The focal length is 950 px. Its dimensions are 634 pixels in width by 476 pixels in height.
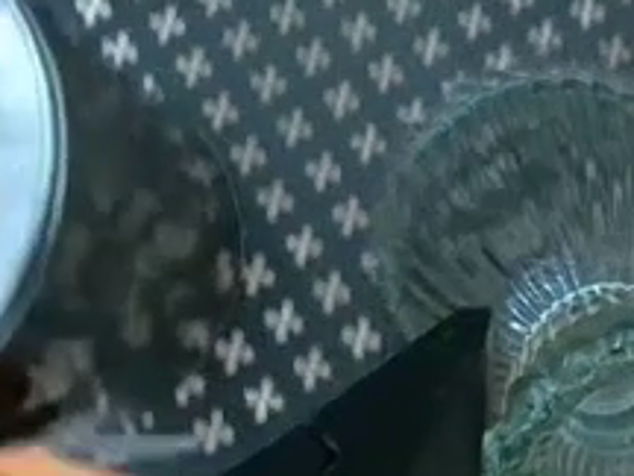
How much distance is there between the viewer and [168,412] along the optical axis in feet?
0.673

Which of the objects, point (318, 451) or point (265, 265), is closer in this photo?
point (318, 451)

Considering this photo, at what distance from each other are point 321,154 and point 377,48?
0.086 ft

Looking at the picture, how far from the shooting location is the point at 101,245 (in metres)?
0.135

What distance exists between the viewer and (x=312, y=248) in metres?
0.206

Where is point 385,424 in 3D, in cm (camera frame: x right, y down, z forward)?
(0.6, 1.5, 7.7)

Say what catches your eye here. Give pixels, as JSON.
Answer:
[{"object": "ribbed clear-green glass holder", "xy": [611, 380]}]

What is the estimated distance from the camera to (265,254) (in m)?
0.207

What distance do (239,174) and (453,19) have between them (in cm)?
5.7

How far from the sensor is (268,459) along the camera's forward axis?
0.073 meters

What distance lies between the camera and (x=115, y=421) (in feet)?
0.678

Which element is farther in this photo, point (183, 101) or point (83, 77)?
point (183, 101)

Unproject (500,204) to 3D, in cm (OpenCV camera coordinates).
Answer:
(2.4, -0.4, 12.4)

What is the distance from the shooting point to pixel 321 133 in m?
0.209

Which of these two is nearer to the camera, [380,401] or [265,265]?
[380,401]

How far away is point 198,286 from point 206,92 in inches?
1.89

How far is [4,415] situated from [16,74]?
0.041 meters

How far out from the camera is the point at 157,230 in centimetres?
15.6
